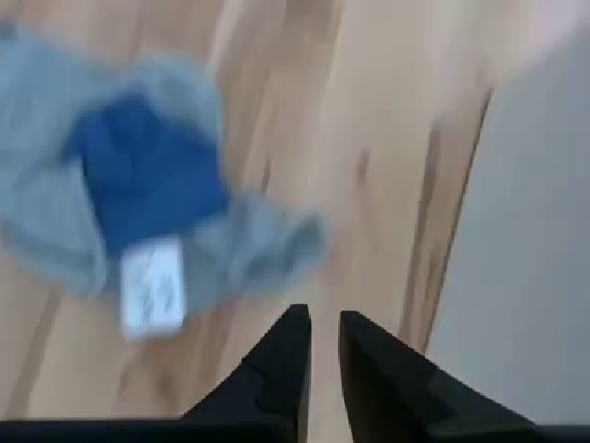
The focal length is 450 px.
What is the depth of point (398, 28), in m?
0.362
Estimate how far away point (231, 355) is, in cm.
28.7
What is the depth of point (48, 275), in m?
0.251
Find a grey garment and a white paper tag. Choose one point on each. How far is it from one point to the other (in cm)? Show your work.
Grey garment: at (11, 88), depth: about 26.8 cm
White paper tag: at (151, 268), depth: about 26.4 cm
Difference in the image plane: about 14.0 cm
Depth difference = 26.8 - 26.4 = 0.4 cm
Straight-line distance = sqrt(difference in the image plane^2 + depth difference^2) = sqrt(14.0^2 + 0.4^2) = 14.0 cm
